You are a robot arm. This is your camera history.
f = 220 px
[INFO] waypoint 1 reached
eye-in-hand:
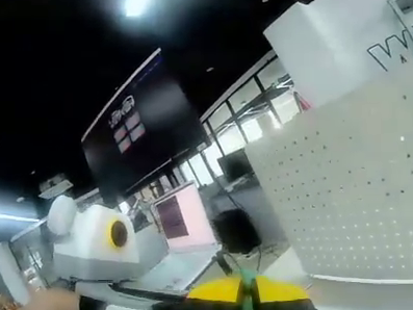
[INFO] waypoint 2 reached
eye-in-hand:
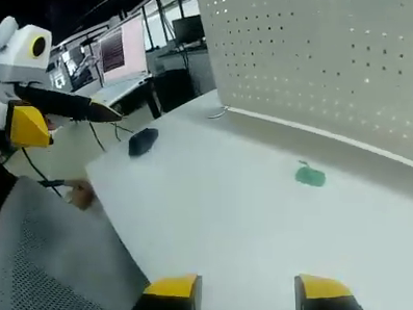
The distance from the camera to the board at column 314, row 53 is three hundred five millimetres.
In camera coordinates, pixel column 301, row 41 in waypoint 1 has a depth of two thousand three hundred sixty millimetres.
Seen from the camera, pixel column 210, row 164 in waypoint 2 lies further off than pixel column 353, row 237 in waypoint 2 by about one hundred ninety-five millimetres.
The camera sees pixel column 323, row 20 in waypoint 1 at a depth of two thousand one hundred thirty-four millimetres.
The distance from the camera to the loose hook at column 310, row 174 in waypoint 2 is two hundred ninety-three millimetres.
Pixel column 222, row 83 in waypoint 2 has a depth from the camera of five hundred thirty-three millimetres.
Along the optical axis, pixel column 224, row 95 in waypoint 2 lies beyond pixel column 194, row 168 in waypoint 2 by one hundred fifty-five millimetres.
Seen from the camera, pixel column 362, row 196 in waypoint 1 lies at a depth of two hundred eighty-one millimetres.
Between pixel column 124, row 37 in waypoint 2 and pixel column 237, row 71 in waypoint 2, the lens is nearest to pixel column 237, row 71 in waypoint 2.
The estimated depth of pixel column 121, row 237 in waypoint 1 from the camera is one hundred seventy-two millimetres.
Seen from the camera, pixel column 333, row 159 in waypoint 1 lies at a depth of three hundred eight millimetres.
